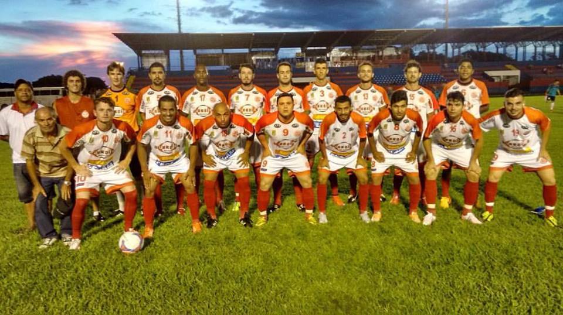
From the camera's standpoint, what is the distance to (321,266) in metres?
3.65

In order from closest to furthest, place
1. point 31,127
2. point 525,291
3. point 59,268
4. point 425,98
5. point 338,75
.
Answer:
point 525,291 → point 59,268 → point 31,127 → point 425,98 → point 338,75

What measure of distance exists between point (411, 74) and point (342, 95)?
122cm

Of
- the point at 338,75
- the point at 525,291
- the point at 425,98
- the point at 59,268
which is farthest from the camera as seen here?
the point at 338,75

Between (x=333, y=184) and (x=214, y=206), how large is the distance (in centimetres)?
198

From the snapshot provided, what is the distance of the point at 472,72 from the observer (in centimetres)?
547

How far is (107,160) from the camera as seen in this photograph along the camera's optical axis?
441 centimetres

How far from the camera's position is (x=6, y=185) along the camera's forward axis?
748 cm

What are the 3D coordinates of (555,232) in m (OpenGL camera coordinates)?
(3.31, -0.91, -4.27)

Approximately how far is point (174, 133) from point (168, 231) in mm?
1319

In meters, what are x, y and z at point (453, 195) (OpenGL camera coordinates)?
(2.92, -0.64, -6.00)

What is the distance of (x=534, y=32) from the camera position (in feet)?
145

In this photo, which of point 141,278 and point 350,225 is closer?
point 141,278

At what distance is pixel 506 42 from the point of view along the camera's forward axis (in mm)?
47562

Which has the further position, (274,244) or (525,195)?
(525,195)

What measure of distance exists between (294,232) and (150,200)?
194 cm

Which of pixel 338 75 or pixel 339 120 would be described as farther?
pixel 338 75

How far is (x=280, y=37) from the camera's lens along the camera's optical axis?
40.0 meters

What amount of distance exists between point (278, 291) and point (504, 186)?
513 cm

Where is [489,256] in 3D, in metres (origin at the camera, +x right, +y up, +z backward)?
(2.21, -1.05, -3.73)

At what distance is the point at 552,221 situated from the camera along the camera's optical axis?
14.8 feet

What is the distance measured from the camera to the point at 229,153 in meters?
5.00

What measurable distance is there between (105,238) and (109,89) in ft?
7.55
